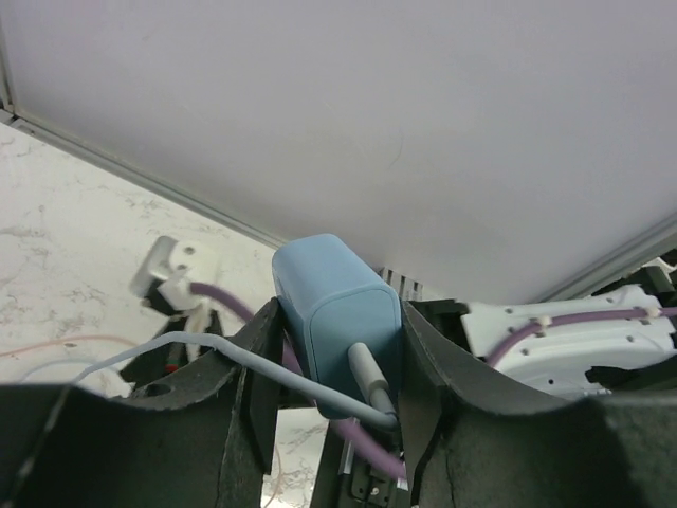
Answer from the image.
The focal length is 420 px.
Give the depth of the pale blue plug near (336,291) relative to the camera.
about 0.11 m
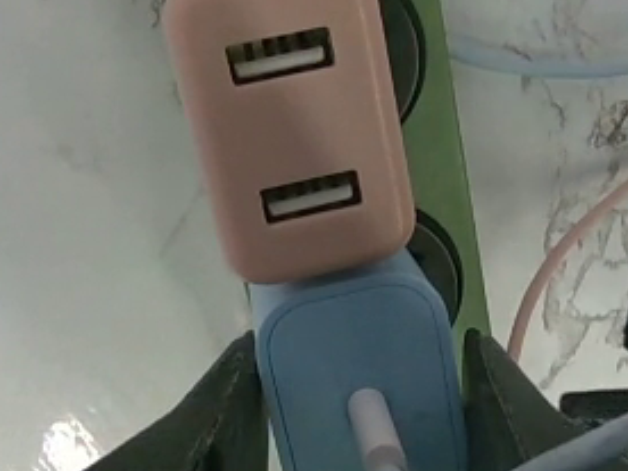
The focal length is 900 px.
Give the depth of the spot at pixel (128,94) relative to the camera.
about 0.18 m
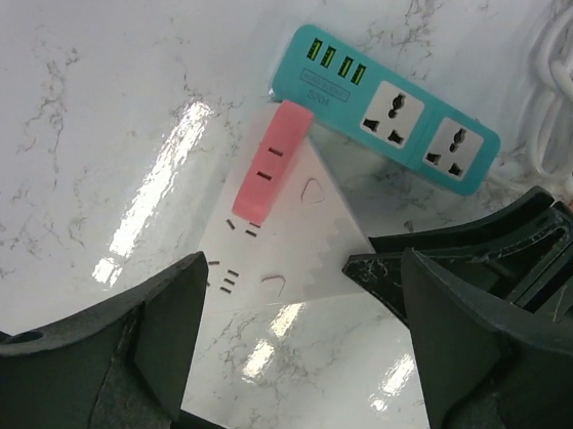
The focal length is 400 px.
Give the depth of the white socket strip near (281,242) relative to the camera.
about 0.25 m
